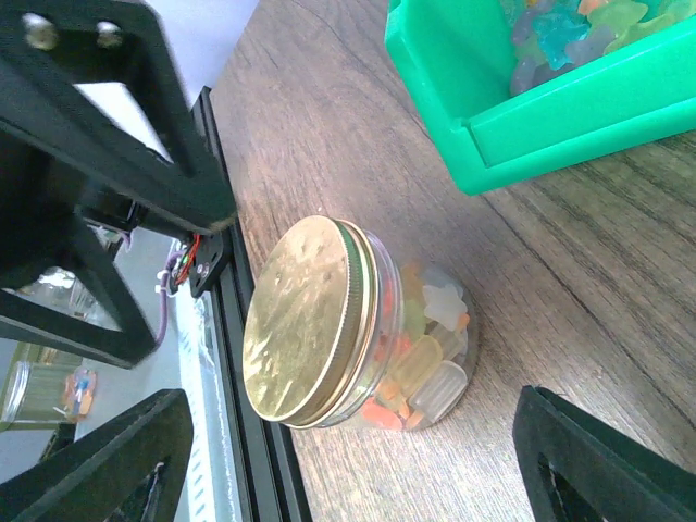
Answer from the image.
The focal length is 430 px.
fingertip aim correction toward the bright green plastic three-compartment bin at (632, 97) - right: 8.1 cm / up: 6.3 cm
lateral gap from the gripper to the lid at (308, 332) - left: 1.6 cm
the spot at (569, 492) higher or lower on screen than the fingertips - lower
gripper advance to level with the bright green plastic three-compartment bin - 6.1 cm
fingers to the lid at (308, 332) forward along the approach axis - 5.7 cm
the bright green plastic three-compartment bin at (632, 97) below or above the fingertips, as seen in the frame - above
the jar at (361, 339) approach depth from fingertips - 4.4 cm
